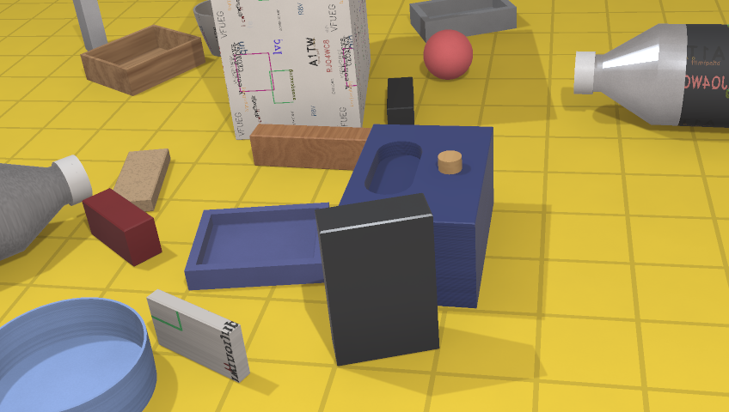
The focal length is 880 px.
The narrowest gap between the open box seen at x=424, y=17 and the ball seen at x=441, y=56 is 5.9 centimeters.
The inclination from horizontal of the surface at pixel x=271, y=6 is 90°.
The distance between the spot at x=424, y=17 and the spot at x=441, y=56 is 10.7 centimeters.
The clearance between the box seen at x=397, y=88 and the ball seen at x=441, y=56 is 2.2 centimeters.
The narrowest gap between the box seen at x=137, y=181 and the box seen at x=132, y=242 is 0.9 centimeters.
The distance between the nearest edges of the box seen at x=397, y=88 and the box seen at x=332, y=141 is 4.5 centimeters.
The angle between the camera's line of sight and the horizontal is 32°.
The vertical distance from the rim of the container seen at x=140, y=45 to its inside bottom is 2.1 centimeters.
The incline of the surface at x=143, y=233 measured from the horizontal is 90°.
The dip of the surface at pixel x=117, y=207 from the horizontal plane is 0°.
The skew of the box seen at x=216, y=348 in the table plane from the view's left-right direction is 35°.
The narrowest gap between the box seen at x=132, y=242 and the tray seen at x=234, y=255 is 2.3 centimeters.
